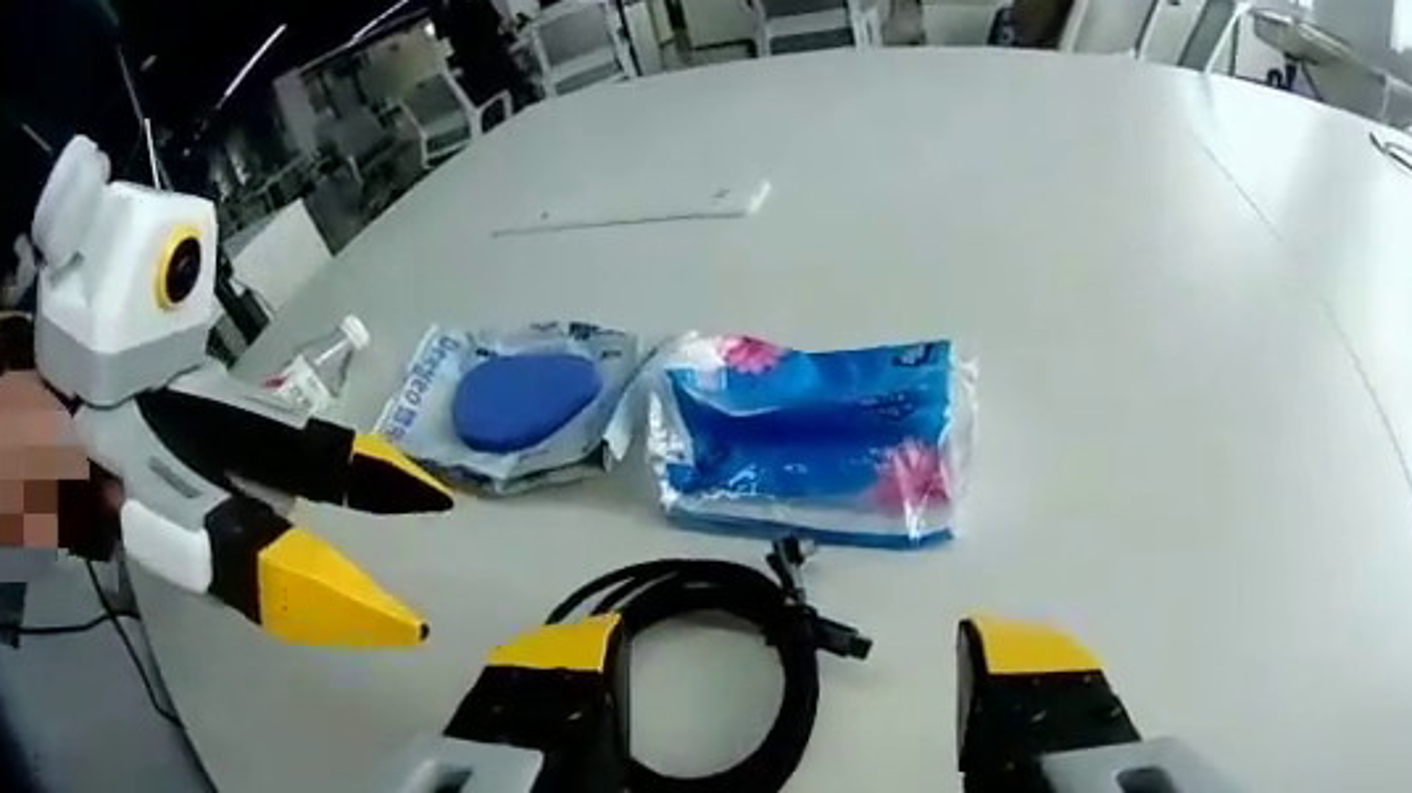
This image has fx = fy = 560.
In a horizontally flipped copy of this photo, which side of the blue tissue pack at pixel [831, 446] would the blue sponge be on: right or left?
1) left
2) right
2
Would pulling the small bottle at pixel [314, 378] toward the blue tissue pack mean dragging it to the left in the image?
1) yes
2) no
2
